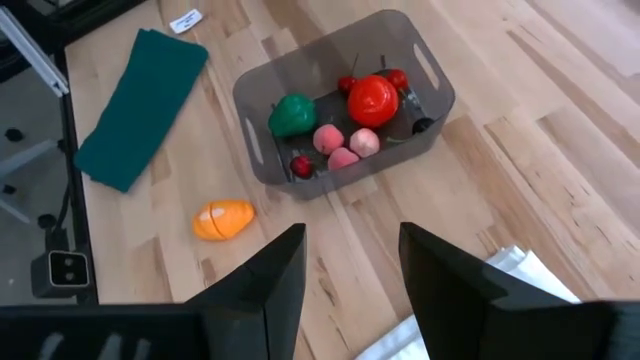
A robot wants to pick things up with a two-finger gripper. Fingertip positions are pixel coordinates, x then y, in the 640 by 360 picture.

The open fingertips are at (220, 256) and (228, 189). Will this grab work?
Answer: Yes

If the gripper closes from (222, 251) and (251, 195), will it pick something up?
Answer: No

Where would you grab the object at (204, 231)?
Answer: [[226, 196], [226, 248]]

